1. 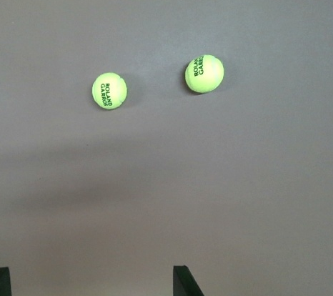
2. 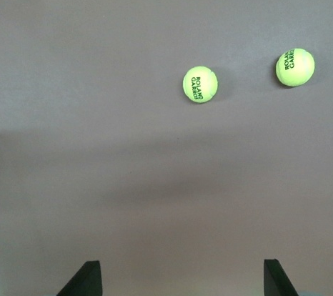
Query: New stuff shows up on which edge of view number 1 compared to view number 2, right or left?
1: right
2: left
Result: 1
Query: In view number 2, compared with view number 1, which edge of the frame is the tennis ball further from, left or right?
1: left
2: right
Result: 1
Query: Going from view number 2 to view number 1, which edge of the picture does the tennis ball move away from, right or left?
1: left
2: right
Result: 2
